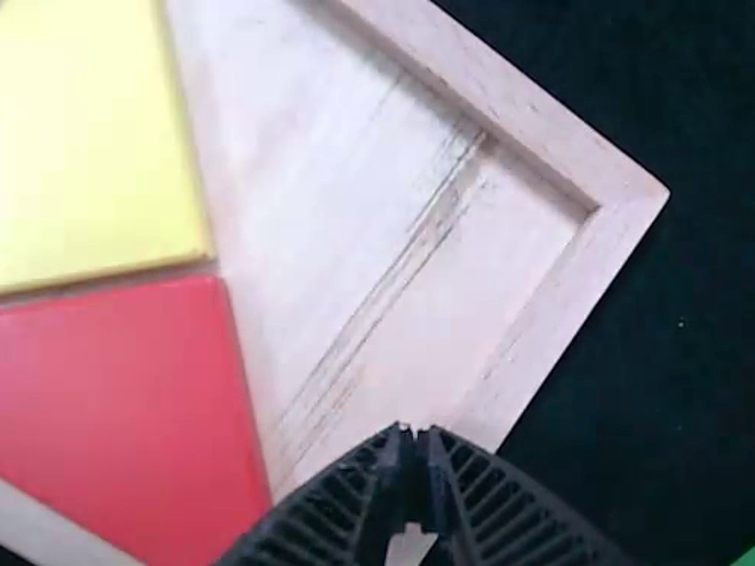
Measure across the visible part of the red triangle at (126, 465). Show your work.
Physical size: about 4.9 cm
Edge pixels: (95, 290), (144, 562)
Size in the image = sqrt((144 - 95)^2 + (562 - 290)^2) = 276 px
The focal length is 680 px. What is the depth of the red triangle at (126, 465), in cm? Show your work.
Depth = focal length * physical size / size in the image = 680 * 4.9 / 276 = 12.1 cm
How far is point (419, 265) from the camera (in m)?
0.136
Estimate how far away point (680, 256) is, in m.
0.140
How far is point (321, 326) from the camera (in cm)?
13.5
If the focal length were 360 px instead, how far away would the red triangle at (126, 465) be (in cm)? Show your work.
Depth = focal length * physical size / size in the image = 360 * 4.9 / 276 = 6.4 cm
